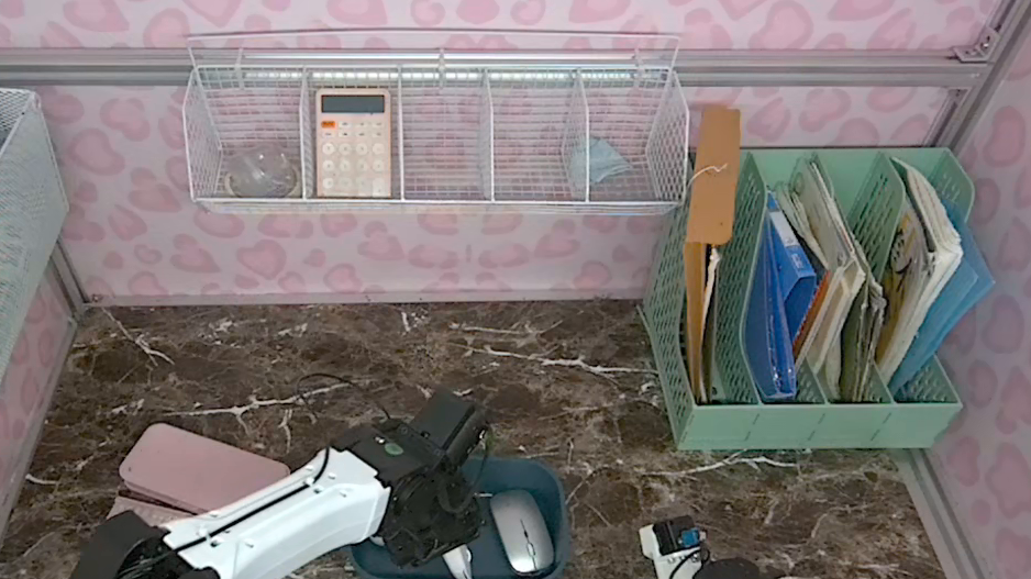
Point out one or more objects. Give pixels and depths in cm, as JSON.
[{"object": "pink calculator in basket", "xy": [354, 144], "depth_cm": 96.1}, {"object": "brown folder", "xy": [712, 221], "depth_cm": 83.5}, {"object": "green file organizer", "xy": [801, 299], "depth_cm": 96.3}, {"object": "white wire shelf basket", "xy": [329, 121], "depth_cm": 96.0}]
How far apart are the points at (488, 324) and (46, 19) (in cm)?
67.5
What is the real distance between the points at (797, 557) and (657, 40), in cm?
63.2
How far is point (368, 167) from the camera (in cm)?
96.3
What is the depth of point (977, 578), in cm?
97.7
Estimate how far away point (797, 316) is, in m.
0.97
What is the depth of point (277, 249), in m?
1.21
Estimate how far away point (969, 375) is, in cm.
104.4
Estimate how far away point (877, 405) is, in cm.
101.4
